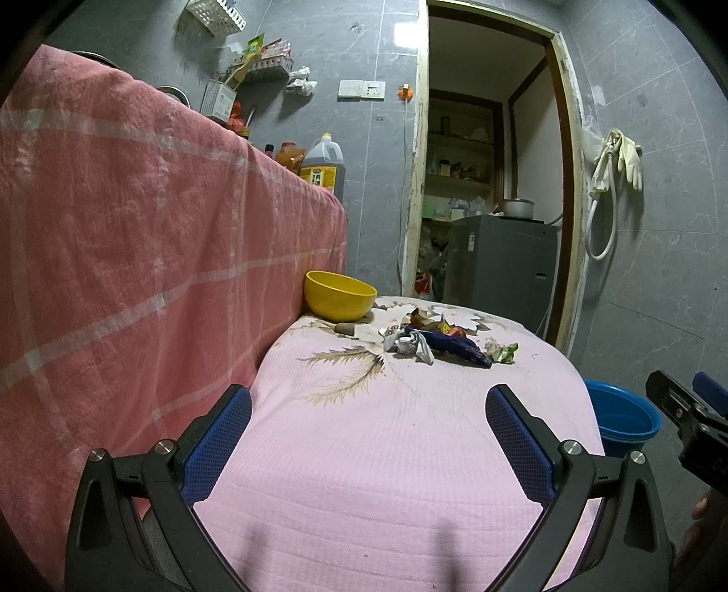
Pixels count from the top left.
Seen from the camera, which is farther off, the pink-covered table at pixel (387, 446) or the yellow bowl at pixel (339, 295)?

the yellow bowl

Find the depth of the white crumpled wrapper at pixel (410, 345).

33.3 cm

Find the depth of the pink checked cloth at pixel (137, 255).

12.3 cm

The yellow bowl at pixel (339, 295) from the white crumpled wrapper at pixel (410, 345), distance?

17.1 cm

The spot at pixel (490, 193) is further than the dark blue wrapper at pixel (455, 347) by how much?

166.0 cm

